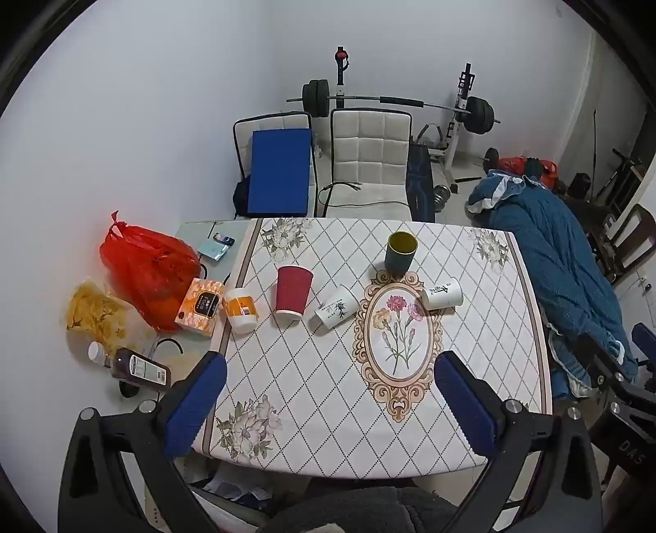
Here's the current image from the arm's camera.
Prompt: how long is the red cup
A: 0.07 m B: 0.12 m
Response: B

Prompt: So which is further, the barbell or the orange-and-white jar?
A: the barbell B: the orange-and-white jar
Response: A

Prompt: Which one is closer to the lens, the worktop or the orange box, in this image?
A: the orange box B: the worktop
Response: B

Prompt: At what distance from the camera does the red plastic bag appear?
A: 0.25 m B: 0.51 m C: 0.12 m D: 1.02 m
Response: B

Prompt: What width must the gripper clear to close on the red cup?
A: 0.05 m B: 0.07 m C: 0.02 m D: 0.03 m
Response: B

